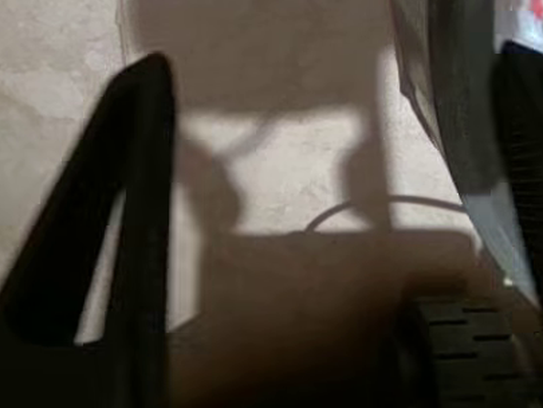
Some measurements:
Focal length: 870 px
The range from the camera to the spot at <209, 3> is 470 mm.
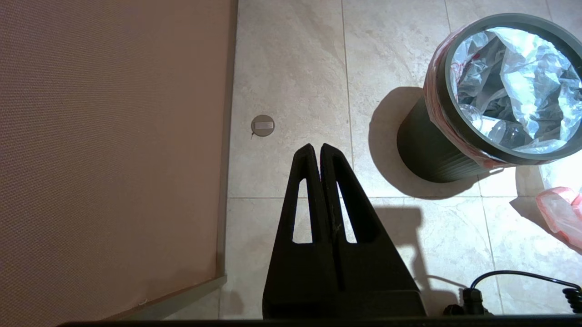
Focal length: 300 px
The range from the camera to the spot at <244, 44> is 811 mm.
